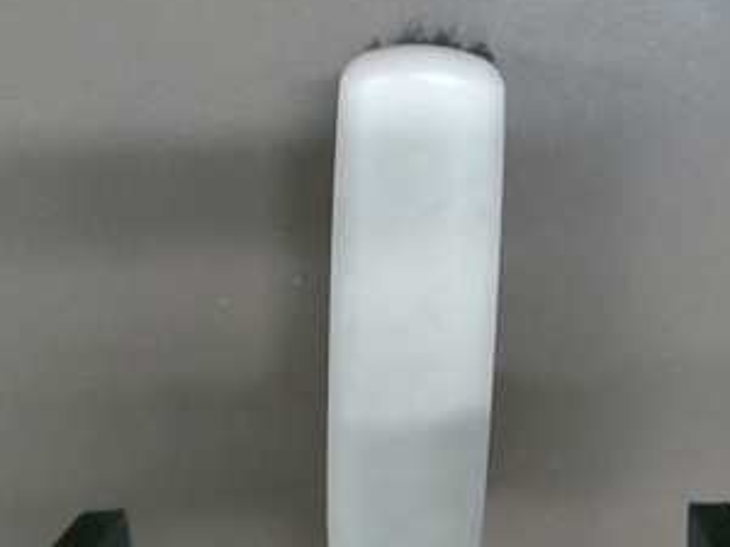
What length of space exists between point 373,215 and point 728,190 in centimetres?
10.7

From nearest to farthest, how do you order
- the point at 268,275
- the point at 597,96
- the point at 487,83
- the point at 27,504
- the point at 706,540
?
the point at 706,540, the point at 487,83, the point at 597,96, the point at 268,275, the point at 27,504

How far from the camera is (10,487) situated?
0.286m

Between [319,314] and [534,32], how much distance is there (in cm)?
9.7

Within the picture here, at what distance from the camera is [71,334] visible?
0.276 m

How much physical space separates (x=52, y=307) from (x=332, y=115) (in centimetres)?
9.5

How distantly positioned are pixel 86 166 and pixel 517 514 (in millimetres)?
154

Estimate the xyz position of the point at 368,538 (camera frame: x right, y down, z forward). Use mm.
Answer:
(1, 59, 217)

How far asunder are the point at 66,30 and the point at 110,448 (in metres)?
0.117

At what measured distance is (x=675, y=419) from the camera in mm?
262

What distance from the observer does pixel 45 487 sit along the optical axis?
285 millimetres

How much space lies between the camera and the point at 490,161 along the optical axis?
0.206m

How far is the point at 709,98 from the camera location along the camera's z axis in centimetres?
24.2

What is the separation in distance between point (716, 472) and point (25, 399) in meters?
0.196

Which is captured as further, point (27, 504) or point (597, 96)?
point (27, 504)

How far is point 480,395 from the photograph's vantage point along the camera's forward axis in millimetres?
216

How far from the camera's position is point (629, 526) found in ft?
0.883

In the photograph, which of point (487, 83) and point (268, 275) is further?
point (268, 275)

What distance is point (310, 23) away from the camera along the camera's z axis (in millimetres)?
250

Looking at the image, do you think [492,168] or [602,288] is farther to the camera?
[602,288]

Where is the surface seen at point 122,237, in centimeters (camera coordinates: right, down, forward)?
(-6.6, -1.1, 26.8)

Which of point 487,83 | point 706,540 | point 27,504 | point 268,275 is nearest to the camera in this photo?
point 706,540

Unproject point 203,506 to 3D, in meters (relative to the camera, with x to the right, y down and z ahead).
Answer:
(-0.045, 0.066, 0.281)
